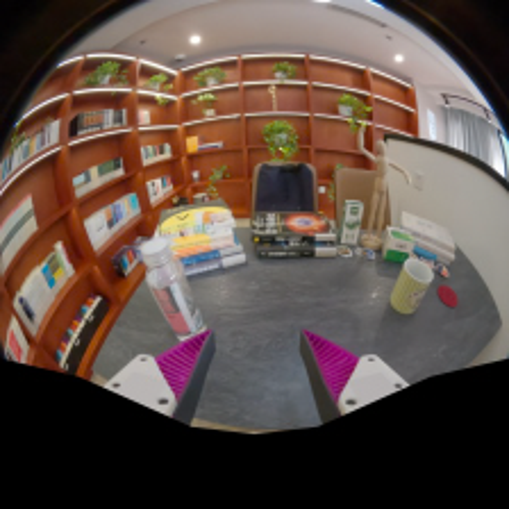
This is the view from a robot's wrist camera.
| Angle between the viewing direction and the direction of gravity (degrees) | 57 |
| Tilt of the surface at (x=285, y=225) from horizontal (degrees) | 3 |
